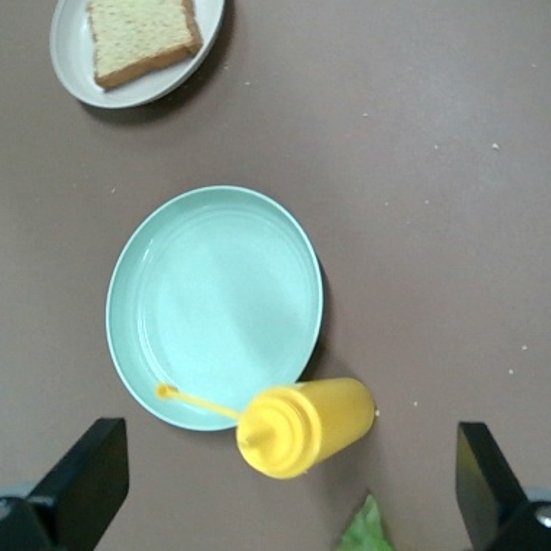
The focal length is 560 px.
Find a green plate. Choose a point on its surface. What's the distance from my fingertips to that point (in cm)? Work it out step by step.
Where the fingertips would meet: at (297, 434), depth: about 16.4 cm
Green plate: at (216, 293), depth: about 47.8 cm
Ahead = object depth - fingertip depth = 47.8 - 16.4 = 31.4 cm
Right of the fingertips: about -8.9 cm
Down from the fingertips: about -0.6 cm
Straight-line distance = sqrt(ahead^2 + right^2 + down^2) = sqrt(31.4^2 + (-8.9)^2 + (-0.6)^2) = 32.6 cm
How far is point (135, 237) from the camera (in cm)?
48.7
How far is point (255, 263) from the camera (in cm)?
47.2
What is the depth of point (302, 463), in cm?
29.1
